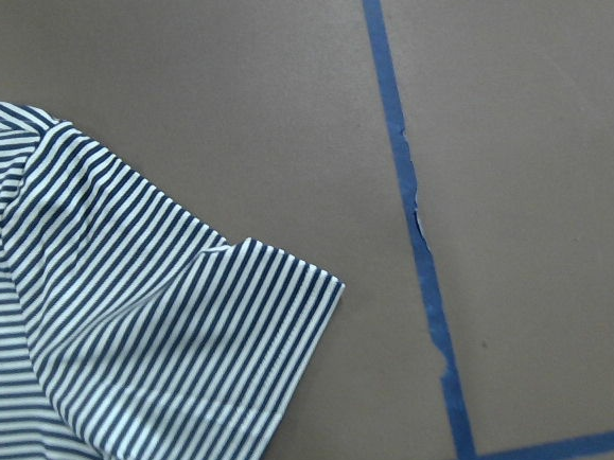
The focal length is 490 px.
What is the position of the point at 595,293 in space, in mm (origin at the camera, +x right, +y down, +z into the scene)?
(150, 33, 258)

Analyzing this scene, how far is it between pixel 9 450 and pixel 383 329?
0.199 m

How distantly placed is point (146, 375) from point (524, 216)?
214mm

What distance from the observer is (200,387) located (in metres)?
0.252

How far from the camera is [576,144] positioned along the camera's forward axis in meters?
0.267

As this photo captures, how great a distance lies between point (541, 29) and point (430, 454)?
9.40 inches

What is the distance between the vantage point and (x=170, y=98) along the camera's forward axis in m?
0.278

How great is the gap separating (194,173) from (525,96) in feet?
0.618

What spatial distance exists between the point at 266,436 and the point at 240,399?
0.023 meters

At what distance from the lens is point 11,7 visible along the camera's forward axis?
288 millimetres

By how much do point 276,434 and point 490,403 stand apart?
0.364 ft

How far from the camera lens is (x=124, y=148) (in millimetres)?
276

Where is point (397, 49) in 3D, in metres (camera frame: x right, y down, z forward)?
(0.051, -0.103, 0.277)

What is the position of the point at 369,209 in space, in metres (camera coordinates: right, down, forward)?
(0.034, -0.011, 0.267)

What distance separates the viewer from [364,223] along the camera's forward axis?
0.874 feet

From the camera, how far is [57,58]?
28.3 centimetres

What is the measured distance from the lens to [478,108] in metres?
0.271

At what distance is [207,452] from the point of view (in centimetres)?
24.7
